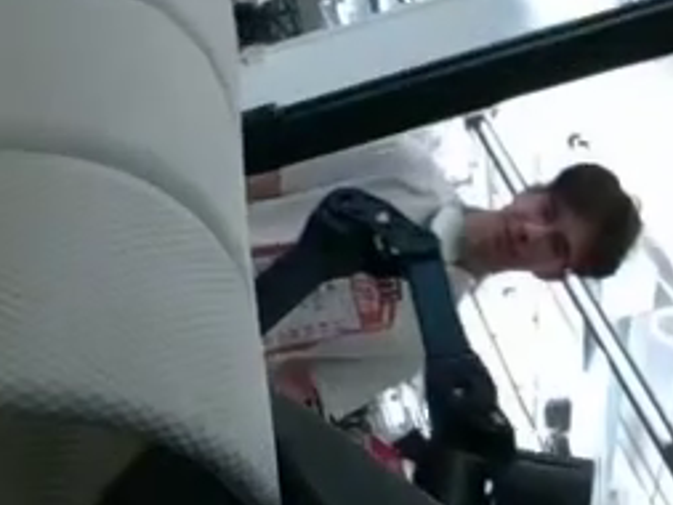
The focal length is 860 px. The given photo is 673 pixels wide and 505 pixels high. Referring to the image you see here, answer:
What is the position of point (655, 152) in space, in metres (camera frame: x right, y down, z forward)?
(1.287, -0.410, 3.925)

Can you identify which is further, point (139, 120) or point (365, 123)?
point (365, 123)

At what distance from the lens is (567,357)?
4349 mm

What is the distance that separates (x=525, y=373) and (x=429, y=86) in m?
3.94

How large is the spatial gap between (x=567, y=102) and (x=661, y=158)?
52.5cm

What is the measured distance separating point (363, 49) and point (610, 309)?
1.63 m

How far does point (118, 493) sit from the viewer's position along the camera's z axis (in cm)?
7.3

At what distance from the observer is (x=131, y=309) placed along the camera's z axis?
0.234 feet

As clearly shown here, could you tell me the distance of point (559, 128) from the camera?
4.23m

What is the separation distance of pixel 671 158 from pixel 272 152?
11.596 feet

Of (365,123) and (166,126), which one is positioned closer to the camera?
(166,126)

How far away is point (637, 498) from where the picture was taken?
4.18 metres

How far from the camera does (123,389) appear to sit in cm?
6.7

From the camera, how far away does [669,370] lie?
13.556 ft

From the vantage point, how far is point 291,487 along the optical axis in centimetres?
8.0

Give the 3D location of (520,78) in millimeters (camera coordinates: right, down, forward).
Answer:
(121, -120, 634)

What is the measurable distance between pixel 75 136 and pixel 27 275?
0.01m

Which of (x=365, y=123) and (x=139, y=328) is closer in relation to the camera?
(x=139, y=328)

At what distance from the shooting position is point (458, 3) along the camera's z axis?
383.7cm

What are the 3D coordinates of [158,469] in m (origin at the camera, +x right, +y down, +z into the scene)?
(-0.017, 0.021, 0.080)
